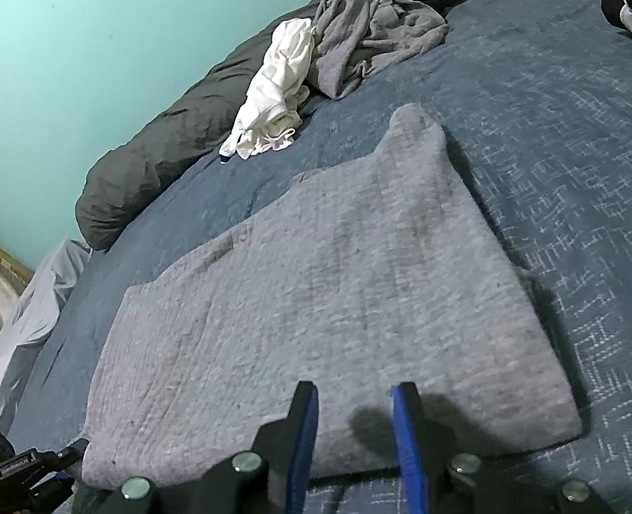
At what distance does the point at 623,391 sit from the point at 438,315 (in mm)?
85

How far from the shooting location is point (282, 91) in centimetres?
59.4

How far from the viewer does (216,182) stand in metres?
0.694

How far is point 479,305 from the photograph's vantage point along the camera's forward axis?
13.8 centimetres

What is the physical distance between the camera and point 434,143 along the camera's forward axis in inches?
10.14

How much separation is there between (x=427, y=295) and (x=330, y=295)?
6.8 centimetres

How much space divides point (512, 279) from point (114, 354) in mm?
408

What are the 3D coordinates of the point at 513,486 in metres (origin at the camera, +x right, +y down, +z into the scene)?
(0.041, 0.048, 0.059)

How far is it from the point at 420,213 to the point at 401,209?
0.69 inches

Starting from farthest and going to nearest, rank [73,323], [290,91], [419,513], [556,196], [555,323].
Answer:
1. [73,323]
2. [290,91]
3. [556,196]
4. [555,323]
5. [419,513]

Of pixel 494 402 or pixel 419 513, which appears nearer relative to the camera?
pixel 419 513

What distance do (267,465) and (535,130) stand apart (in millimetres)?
275

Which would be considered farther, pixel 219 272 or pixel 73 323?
pixel 73 323

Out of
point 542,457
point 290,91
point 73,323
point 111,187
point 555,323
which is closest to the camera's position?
point 542,457

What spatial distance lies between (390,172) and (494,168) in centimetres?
7.8

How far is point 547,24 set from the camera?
1.100 ft

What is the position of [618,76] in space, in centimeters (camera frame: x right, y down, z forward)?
(24.1, -16.0, 20.0)

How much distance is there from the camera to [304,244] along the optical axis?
11.19 inches

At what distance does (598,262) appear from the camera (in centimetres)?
13.7

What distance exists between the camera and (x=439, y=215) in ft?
0.653

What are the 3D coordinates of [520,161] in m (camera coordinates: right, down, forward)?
(0.139, -0.070, 0.221)

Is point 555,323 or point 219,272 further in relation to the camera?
point 219,272

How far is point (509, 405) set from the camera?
108mm
